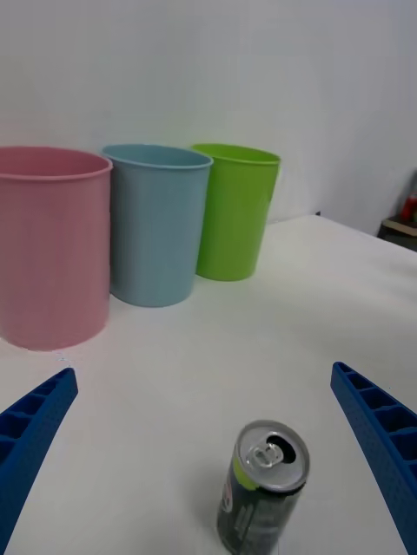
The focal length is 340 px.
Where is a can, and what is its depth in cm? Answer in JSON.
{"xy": [263, 498], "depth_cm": 22.1}
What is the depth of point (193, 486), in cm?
30.7
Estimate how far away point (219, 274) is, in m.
0.640
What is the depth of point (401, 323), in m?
0.582
